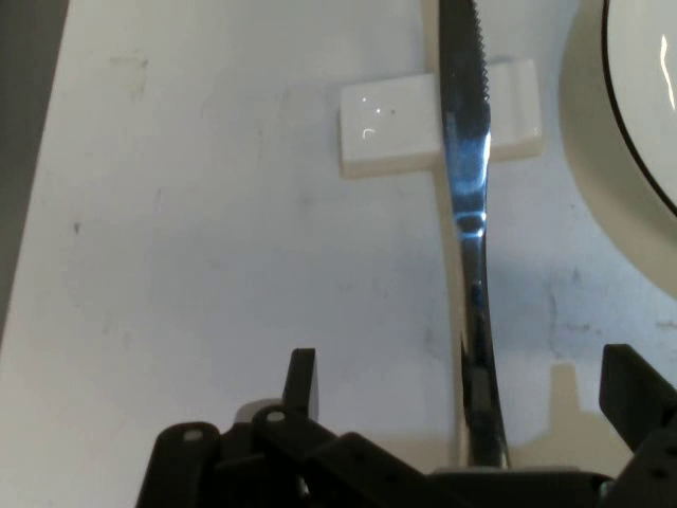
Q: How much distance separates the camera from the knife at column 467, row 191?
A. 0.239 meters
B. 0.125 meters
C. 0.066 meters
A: A
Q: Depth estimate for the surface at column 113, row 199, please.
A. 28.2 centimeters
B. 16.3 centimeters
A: A
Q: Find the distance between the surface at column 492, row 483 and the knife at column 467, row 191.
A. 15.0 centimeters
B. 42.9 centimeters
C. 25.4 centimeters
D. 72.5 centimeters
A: A
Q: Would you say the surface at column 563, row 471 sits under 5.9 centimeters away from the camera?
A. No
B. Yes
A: A
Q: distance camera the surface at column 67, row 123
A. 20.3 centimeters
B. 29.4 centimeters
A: B
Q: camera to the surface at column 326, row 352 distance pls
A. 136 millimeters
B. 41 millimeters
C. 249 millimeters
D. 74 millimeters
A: C
